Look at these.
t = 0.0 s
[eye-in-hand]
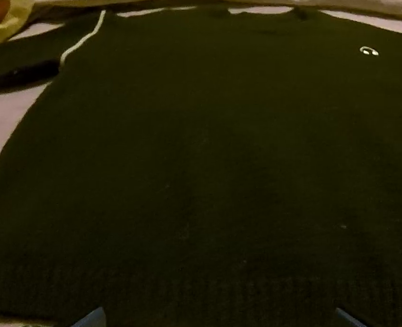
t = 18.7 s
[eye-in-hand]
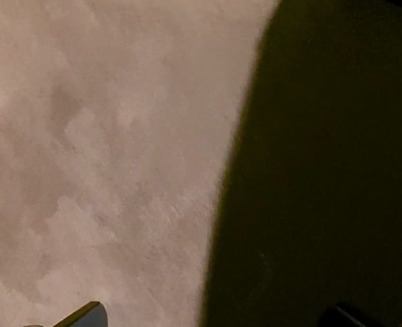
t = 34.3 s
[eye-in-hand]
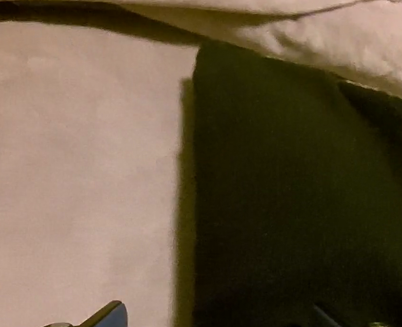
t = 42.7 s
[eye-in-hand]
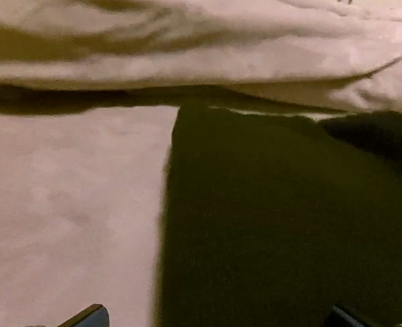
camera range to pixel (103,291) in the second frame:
16.0 cm.
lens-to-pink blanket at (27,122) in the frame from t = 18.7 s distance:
19.4 cm.
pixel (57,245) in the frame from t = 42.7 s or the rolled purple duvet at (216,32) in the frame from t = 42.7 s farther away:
The rolled purple duvet at (216,32) in the frame from t = 42.7 s.
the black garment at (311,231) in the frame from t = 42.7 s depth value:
18.2 cm.
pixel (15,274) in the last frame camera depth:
22.3 cm.
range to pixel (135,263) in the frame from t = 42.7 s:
24.0 cm.
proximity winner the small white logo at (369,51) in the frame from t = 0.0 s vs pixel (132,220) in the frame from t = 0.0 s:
Pixel (132,220) in the frame from t = 0.0 s.
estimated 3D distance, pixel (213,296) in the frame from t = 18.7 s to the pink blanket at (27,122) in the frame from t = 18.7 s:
14.7 cm.
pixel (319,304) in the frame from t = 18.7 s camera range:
14.4 cm.
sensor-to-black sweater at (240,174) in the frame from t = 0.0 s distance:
29.0 cm.
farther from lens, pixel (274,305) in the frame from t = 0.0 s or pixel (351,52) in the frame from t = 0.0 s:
Pixel (351,52) in the frame from t = 0.0 s.
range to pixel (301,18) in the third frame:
40.5 cm.
